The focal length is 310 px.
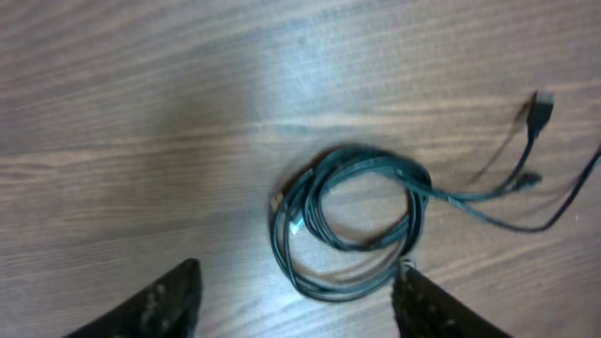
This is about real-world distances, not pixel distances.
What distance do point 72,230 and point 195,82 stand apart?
6.17 inches

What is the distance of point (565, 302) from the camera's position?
348 millimetres

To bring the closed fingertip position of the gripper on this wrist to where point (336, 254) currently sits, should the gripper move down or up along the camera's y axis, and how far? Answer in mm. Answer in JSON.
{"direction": "down", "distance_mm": 47}

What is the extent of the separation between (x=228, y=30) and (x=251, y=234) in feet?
0.548

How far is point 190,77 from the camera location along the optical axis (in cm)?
23.2

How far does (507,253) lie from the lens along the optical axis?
31.9 cm

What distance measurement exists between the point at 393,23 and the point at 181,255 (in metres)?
0.264

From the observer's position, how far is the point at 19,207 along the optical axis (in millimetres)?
234

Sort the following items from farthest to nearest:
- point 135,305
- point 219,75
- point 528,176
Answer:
point 528,176 > point 219,75 > point 135,305

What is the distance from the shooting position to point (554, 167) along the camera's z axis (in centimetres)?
30.2

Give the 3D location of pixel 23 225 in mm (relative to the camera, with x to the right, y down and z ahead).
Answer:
(-219, 44, 238)

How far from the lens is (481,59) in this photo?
0.264m

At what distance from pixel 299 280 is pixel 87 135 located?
0.214 meters

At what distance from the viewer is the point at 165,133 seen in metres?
0.238

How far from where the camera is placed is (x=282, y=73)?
24.1 centimetres

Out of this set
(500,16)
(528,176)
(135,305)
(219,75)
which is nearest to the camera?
(135,305)

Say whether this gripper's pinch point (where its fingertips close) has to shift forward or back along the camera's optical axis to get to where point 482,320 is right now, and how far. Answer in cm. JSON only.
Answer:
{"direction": "back", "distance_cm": 3.4}

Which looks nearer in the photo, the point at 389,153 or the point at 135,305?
the point at 135,305

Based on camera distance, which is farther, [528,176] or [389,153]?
[528,176]

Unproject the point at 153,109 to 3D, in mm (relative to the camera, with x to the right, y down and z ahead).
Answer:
(-114, -46, 233)

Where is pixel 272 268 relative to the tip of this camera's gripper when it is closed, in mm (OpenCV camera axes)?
(-25, 57, 185)

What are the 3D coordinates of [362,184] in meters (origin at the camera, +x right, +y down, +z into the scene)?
(0.055, 0.013, 0.275)

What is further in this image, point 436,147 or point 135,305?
point 436,147

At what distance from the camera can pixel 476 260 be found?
1.032ft

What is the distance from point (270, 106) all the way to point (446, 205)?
0.191m

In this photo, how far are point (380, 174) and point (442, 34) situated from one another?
0.421ft

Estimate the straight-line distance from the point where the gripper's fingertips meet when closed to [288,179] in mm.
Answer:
170
